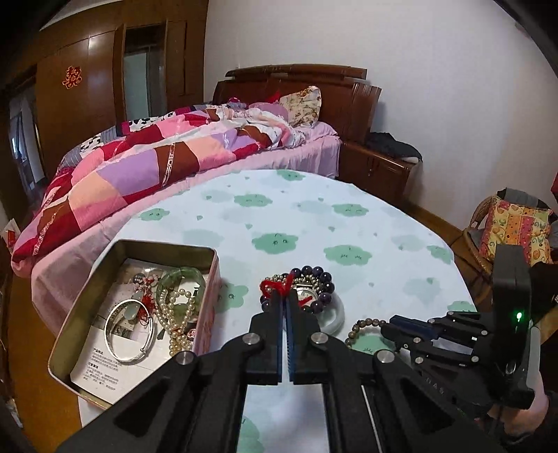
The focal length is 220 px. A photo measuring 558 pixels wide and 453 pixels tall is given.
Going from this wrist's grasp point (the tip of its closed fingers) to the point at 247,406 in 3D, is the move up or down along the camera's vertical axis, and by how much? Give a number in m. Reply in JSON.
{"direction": "down", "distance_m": 0.112}

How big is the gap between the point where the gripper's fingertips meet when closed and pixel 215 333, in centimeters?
11.7

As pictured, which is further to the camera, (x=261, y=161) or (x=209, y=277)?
(x=261, y=161)

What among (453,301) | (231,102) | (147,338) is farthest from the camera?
(231,102)

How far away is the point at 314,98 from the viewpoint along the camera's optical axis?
4.570 ft

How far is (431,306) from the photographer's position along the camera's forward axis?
0.740 ft

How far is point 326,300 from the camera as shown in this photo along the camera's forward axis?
0.213m

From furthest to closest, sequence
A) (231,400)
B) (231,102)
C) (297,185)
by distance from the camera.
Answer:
1. (231,102)
2. (297,185)
3. (231,400)

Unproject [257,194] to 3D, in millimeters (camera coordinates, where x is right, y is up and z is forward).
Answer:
(-47, 88, 409)

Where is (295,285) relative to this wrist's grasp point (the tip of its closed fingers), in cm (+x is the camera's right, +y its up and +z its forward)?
(1.6, -1.6, 10.6)

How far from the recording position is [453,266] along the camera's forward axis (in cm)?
27.7

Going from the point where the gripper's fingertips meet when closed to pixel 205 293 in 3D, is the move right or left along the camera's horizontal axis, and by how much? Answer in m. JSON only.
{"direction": "left", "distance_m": 0.069}

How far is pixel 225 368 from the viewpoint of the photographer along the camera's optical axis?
0.061 m

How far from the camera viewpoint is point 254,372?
65mm

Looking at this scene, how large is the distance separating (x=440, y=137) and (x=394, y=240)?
1.484 m

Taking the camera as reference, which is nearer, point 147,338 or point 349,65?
point 147,338

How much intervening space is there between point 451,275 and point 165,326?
1.307 feet

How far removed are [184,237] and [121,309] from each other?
0.504 ft

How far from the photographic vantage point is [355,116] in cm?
131.9

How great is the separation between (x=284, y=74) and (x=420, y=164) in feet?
4.858

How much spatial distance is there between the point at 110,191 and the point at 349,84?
5.471ft

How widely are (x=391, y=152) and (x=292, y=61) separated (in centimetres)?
139.1

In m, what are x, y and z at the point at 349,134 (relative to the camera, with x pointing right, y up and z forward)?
(0.510, 0.791, 1.408)

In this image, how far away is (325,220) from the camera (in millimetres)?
362

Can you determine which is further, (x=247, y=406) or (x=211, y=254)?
(x=211, y=254)

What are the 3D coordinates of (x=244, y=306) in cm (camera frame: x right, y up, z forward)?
(-4.2, -7.5, 23.2)

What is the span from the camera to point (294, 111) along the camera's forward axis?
4.621 ft
